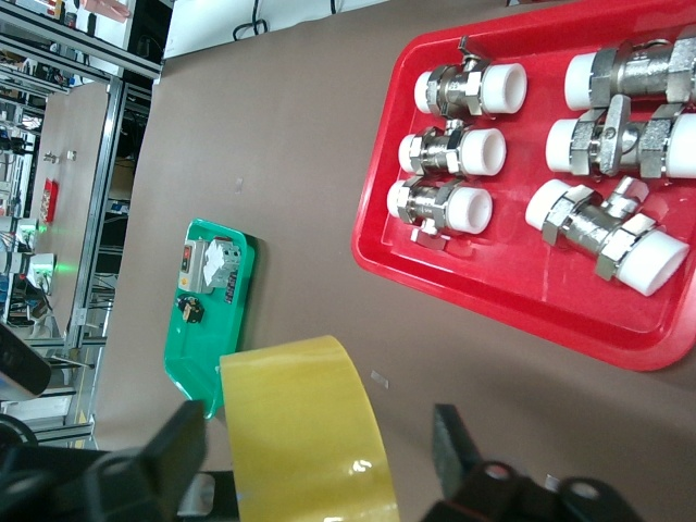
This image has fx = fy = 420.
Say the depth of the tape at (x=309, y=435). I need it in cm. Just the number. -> 15.2
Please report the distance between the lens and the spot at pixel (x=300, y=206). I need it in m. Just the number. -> 0.633
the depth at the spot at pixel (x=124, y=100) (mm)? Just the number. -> 1741
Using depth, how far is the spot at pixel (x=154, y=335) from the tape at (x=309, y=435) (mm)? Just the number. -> 995
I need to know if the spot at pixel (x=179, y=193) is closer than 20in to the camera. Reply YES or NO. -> NO.
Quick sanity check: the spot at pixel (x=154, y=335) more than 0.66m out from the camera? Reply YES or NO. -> YES.
